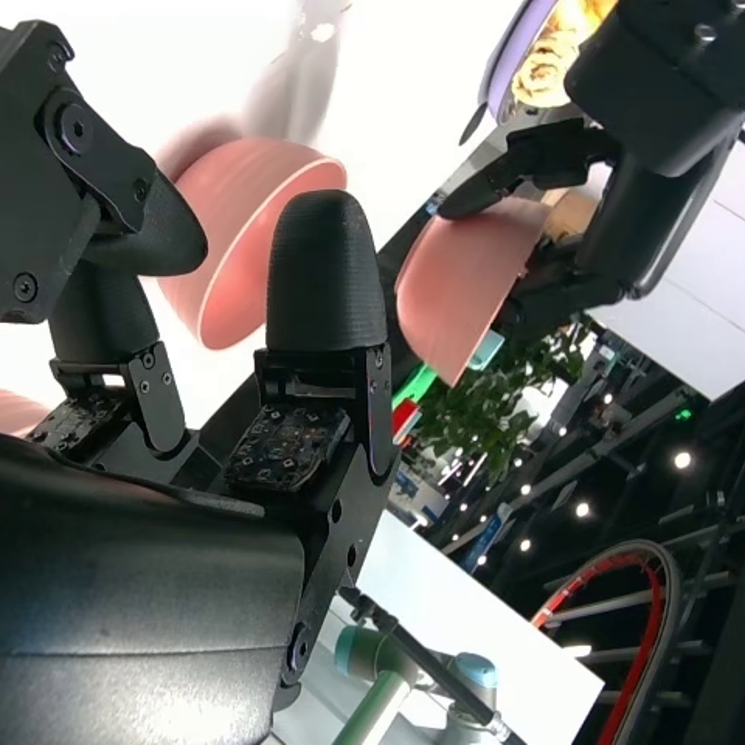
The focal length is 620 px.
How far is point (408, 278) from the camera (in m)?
0.381
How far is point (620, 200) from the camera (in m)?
0.286
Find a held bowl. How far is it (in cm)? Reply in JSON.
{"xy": [480, 297], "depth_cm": 34.4}
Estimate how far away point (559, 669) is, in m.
1.999
